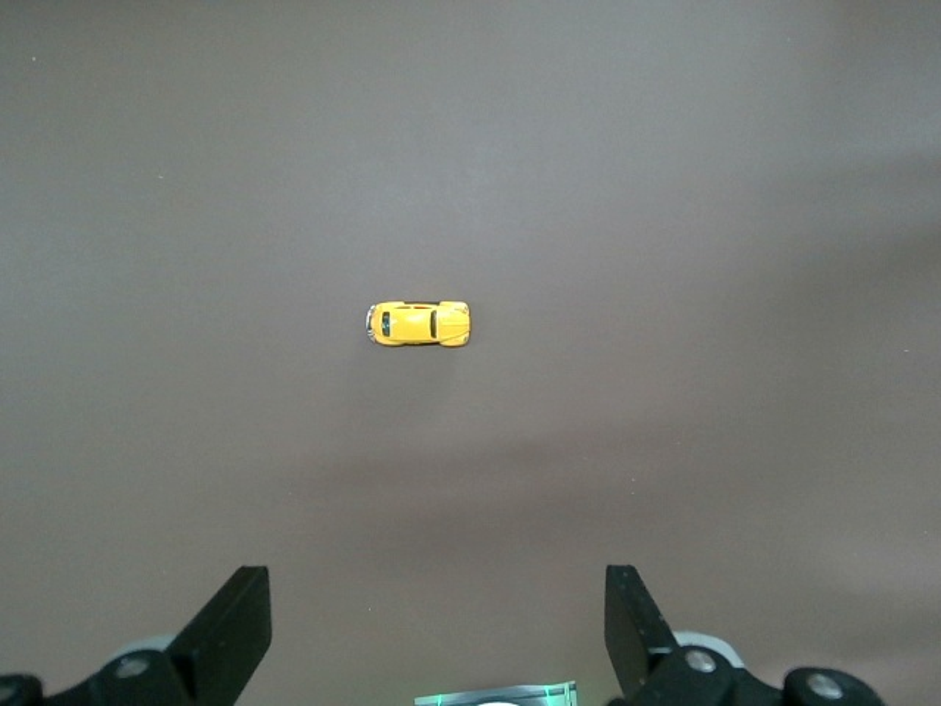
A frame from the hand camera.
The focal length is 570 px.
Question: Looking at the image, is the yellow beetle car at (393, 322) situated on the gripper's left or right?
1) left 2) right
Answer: 1) left

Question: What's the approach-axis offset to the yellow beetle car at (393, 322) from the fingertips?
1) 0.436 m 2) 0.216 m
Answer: 1) 0.436 m

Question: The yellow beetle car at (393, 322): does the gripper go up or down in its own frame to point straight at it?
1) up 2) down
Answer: 1) up

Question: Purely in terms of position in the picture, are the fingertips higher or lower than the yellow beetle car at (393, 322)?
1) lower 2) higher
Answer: 1) lower

